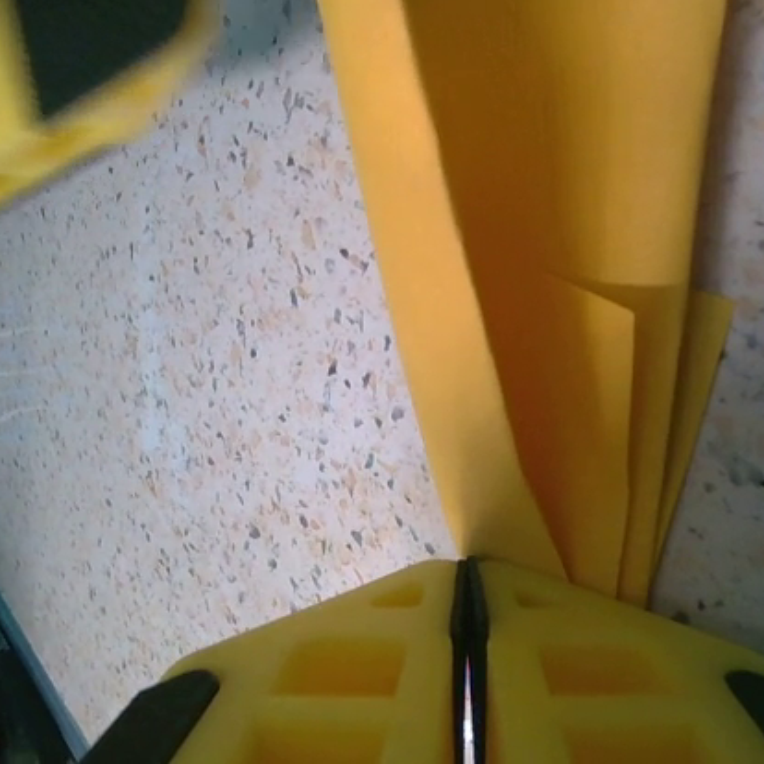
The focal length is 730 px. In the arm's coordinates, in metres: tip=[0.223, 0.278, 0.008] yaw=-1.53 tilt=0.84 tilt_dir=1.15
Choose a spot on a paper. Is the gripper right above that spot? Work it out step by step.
Paper: at (523, 26)
Where the gripper would land: (497, 583)
Offset right in the picture ≈ 0.011 m
Offset up in the picture ≈ 0.068 m
Picture right, in the arm's axes = (cos(yaw), sin(yaw)) = (cos(-1.53), sin(-1.53)) = (0.041, -0.999)
Picture up, in the arm's axes = (-sin(yaw), cos(yaw)) = (0.999, 0.041)
Move = offset right × picture right + offset up × picture up = 0.011 × (0.041, -0.999) + 0.068 × (0.999, 0.041) = (0.068, -0.008) m
Goal = tip + move = (0.223, 0.278) + (0.068, -0.008) = (0.291, 0.270) m
Distance to move = √(0.068² + (-0.008)²) = 0.068 m
Lined up (within 0.02 m)? 0.068 ≥ 0.02, so no
